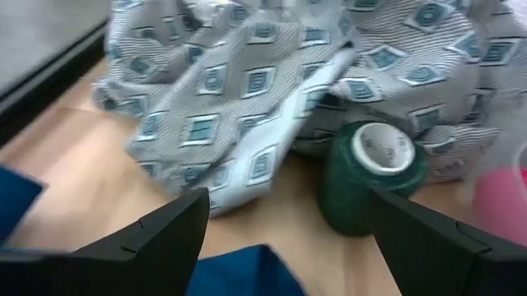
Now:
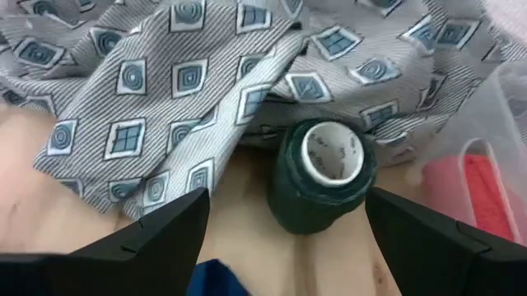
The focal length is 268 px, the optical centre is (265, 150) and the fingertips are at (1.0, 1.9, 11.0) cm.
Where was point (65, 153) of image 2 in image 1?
[151, 139]
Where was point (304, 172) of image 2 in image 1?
[356, 161]
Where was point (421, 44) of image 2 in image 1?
[465, 53]
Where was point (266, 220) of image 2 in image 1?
[316, 221]
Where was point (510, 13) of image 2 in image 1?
out of view
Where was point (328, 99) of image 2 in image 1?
[379, 98]
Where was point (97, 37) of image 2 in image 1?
[189, 50]
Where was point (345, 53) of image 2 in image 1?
[392, 65]
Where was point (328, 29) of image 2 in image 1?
[377, 47]
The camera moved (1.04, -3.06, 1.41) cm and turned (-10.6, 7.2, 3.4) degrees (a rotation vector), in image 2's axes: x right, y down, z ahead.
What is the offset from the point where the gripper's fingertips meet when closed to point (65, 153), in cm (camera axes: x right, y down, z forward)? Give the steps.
In image 1: (151, 139)
Lens distortion: small
With the camera's turn undone = (151, 139) rotated by (10.6, -7.2, -3.4) degrees = (103, 94)
Parallax in y = 94 - 153 = -59 px
Pixels from centre = 94 - 150 = -56 px
Depth = (focal length * move down - pixels from centre * move ahead) / parallax = (268 * (-3.06) - (-56) * 1.41) / (-59) = (-820.08 - (-78.96)) / (-59) = -741.12 / (-59) = 12.6 cm
Right of the camera ~ -9.6 cm
Down from the camera ~ 0.1 cm
Offset = (right, down, depth) - fingertips = (-9.6, 0.1, 12.6) - (1.0, 1.9, 11.0) = (-10.6, -1.8, 1.6) cm
Would closing now pinch that exact spot? no
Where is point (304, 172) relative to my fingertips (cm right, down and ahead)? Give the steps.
In image 1: (356, 161)
Lens distortion: small
With the camera's turn undone = (356, 161) rotated by (10.6, -7.2, -3.4) degrees = (320, 107)
Parallax in y = 107 - 172 = -65 px
Pixels from centre = 107 - 150 = -43 px
Depth = (focal length * move down - pixels from centre * move ahead) / parallax = (268 * (-3.06) - (-43) * 1.41) / (-65) = (-820.08 - (-60.63)) / (-65) = -759.45 / (-65) = 11.7 cm
Right of the camera = (x - centre x) * depth / focal length = (304 - 265) * 11.7 / 268 = 1.7 cm
Down from the camera = (y - centre y) * depth / focal length = (172 - 150) * 11.7 / 268 = 1.0 cm
Offset = (right, down, depth) - fingertips = (1.7, 1.0, 11.7) - (1.0, 1.9, 11.0) = (0.7, -0.9, 0.7) cm
Would closing now pinch that exact spot? maybe
